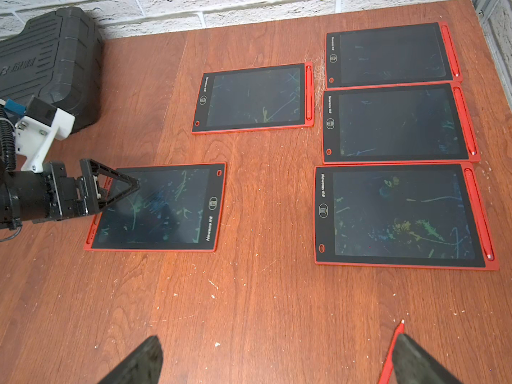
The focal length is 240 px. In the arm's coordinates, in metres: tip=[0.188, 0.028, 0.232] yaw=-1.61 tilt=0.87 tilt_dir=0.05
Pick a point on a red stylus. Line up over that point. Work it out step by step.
Red stylus: pixel (386, 373)
Where the gripper would land: (299, 332)
Offset right in the picture ≈ 0.097 m
Offset up in the picture ≈ -0.038 m
Picture right, in the arm's axes = (cos(yaw), sin(yaw)) = (cos(-1.61), sin(-1.61)) = (-0.039, -0.999)
Picture up, in the arm's axes = (-sin(yaw), cos(yaw)) = (0.999, -0.039)
Move = offset right × picture right + offset up × picture up = 0.097 × (-0.039, -0.999) + (-0.038) × (0.999, -0.039) = (-0.042, -0.095) m
Goal = tip + move = (0.188, 0.028) + (-0.042, -0.095) = (0.146, -0.067) m
Length of the move = √((-0.042)² + (-0.095)²) = 0.104 m
Lined up before moving (within 0.02 m)? 0.104 ≥ 0.02, so no
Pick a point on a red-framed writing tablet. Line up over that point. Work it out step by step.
Red-framed writing tablet: pixel (158, 207)
Where the gripper would land: (299, 332)
Offset right in the picture ≈ -0.219 m
Offset up in the picture ≈ 0.167 m
Picture right, in the arm's axes = (cos(yaw), sin(yaw)) = (cos(-1.61), sin(-1.61)) = (-0.039, -0.999)
Picture up, in the arm's axes = (-sin(yaw), cos(yaw)) = (0.999, -0.039)
Move = offset right × picture right + offset up × picture up = -0.219 × (-0.039, -0.999) + 0.167 × (0.999, -0.039) = (0.175, 0.212) m
Goal = tip + move = (0.188, 0.028) + (0.175, 0.212) = (0.363, 0.240) m
Length of the move = √(0.175² + 0.212²) = 0.275 m
Lined up before moving (within 0.02 m)? 0.275 ≥ 0.02, so no
